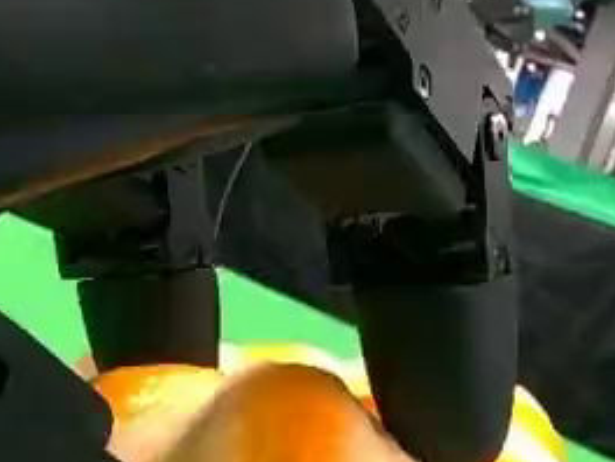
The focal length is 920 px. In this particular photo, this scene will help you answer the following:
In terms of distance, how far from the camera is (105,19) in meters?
0.070

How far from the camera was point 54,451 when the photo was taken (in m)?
0.093

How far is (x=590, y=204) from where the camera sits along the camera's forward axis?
2.754ft

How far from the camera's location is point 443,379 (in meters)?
0.130

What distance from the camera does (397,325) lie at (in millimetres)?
131
